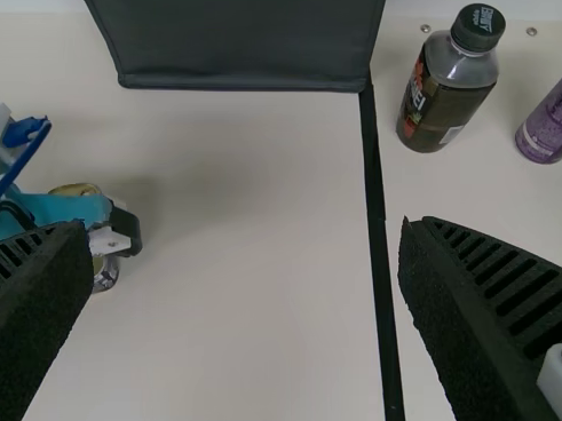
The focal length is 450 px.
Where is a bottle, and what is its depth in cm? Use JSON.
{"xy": [453, 77], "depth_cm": 40.1}
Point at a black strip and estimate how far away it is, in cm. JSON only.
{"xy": [370, 134], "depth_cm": 52.2}
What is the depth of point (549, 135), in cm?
47.2
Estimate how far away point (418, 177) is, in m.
0.500
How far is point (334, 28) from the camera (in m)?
0.467
